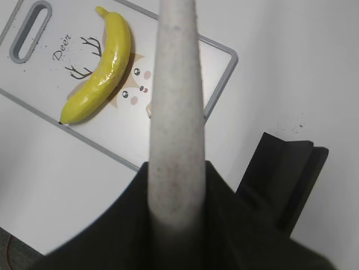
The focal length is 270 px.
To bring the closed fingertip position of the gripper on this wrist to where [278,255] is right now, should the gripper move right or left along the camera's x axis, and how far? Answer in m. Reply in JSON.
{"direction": "right", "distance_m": 0.022}

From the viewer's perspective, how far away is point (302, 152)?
0.288 meters

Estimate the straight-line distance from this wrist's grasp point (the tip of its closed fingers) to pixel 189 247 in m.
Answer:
0.037

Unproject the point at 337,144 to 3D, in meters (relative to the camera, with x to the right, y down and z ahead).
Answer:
(0.209, 0.027, 0.370)

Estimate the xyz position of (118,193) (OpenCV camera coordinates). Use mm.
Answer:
(-95, 105, 419)

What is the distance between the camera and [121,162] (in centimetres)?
41.6

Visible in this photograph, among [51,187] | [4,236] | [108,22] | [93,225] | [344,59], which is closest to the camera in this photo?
[93,225]

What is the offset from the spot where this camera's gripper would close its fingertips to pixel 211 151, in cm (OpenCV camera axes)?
(4.5, 1.3, 27.8)

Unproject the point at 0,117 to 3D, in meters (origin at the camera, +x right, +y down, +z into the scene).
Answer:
(-0.298, -0.011, 0.459)

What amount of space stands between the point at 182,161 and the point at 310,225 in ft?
1.170

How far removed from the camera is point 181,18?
0.289ft

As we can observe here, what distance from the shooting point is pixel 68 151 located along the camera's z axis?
0.436 metres

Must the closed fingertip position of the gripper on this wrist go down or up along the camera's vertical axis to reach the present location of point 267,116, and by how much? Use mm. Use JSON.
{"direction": "up", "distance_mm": 37}

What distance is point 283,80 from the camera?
386 millimetres

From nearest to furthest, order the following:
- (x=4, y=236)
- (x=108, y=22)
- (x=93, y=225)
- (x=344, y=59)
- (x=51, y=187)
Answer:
(x=93, y=225)
(x=344, y=59)
(x=108, y=22)
(x=51, y=187)
(x=4, y=236)

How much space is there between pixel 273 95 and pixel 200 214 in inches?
12.95

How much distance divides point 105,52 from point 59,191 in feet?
0.749

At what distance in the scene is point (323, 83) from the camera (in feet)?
1.235

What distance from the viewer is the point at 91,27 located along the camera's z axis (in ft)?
1.419

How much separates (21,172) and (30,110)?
10.0cm

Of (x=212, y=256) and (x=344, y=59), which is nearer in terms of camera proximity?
(x=212, y=256)

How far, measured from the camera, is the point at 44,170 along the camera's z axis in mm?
442

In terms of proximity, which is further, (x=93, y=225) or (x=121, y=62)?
(x=121, y=62)

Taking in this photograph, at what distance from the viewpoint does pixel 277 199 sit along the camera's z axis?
0.936 feet

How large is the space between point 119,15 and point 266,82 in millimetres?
234

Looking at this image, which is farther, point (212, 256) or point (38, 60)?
point (38, 60)
